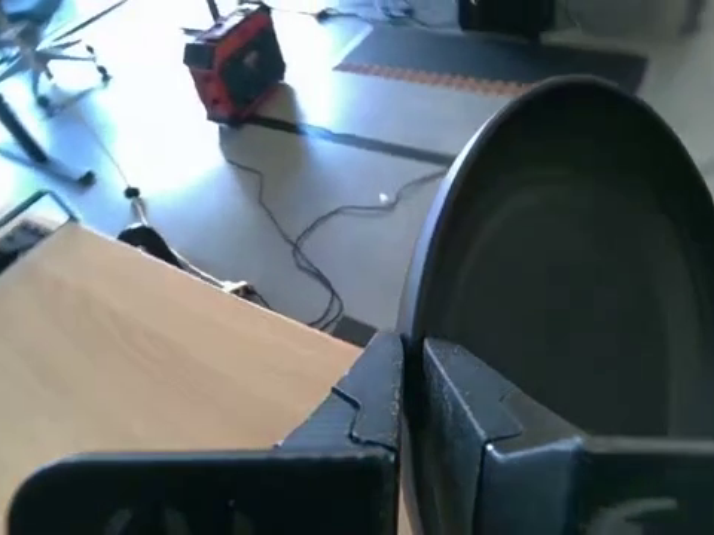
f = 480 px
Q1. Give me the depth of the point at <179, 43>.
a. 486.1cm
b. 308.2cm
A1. b

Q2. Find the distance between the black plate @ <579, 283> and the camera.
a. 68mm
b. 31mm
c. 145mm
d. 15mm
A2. c

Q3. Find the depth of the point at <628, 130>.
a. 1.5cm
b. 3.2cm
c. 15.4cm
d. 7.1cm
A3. c

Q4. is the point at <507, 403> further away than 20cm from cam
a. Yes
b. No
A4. b

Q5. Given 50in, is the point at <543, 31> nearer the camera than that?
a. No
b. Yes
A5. a

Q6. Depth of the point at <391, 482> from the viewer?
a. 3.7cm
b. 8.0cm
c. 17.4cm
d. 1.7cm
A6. a

